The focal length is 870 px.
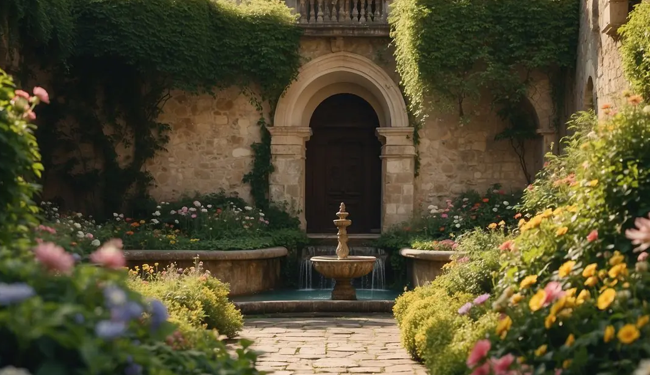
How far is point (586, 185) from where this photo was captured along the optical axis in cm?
514

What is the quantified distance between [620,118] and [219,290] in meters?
4.03

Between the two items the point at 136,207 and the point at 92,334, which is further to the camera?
the point at 136,207

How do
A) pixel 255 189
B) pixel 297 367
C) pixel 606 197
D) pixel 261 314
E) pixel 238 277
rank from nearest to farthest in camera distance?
1. pixel 606 197
2. pixel 297 367
3. pixel 261 314
4. pixel 238 277
5. pixel 255 189

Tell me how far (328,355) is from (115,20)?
7.81m

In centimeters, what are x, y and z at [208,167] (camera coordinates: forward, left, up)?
(1439, 193, 33)

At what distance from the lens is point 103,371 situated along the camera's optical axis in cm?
252

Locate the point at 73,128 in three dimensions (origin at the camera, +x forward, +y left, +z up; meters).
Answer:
(13.90, 4.04, 0.95)

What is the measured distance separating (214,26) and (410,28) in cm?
313

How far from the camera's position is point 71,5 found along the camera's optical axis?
1273 cm

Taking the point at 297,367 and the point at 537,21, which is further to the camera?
the point at 537,21

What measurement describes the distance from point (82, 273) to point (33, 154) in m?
1.20

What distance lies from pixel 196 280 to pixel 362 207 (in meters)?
8.12

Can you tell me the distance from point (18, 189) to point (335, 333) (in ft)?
16.1

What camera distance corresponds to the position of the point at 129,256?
11.1 metres

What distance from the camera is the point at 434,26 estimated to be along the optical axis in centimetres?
1311

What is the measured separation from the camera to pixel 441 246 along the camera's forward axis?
1190cm

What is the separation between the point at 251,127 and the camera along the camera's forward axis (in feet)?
47.3

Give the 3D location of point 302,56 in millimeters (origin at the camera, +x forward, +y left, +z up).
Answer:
(14312, 376, 2146)

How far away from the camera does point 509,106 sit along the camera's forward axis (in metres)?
14.0

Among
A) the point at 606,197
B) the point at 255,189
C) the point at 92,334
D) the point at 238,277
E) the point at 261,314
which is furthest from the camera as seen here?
the point at 255,189

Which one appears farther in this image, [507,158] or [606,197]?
[507,158]

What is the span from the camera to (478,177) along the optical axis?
566 inches
